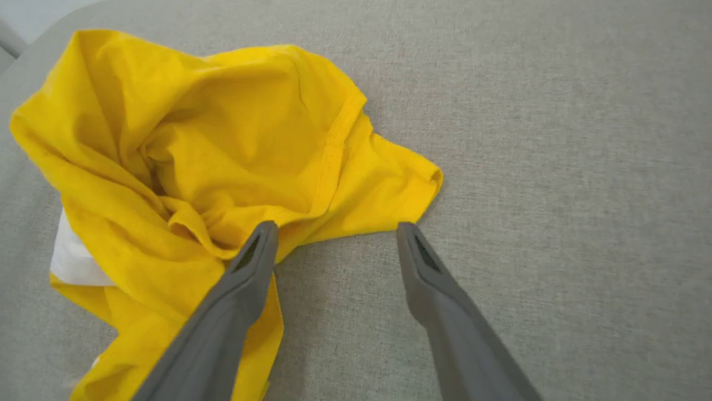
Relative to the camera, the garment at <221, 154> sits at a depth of 144 millimetres.
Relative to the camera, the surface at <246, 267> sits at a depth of 87 millimetres.
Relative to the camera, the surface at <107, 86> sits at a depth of 120 millimetres.
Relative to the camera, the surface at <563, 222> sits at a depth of 165 millimetres.
